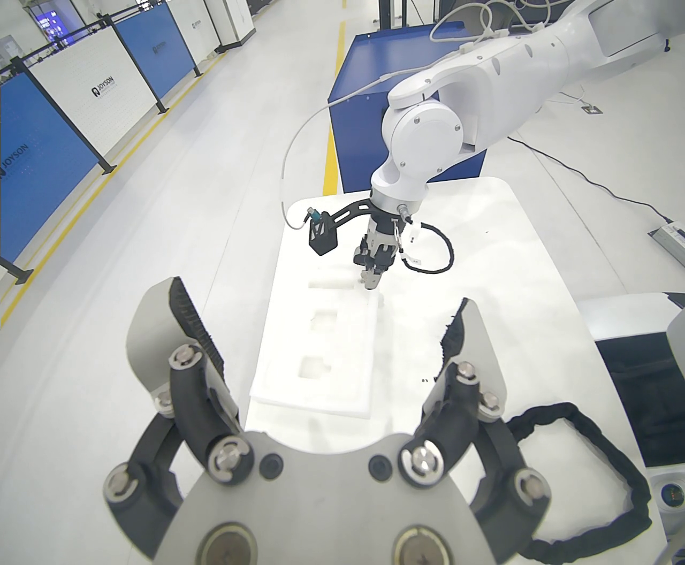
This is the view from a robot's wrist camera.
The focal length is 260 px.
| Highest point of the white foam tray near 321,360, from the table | 3.9 centimeters |
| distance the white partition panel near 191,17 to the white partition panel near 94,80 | 260.2 centimeters |
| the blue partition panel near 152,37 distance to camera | 319.9 centimeters |
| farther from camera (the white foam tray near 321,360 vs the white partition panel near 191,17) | the white partition panel |
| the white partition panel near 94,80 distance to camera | 256.2 centimeters |
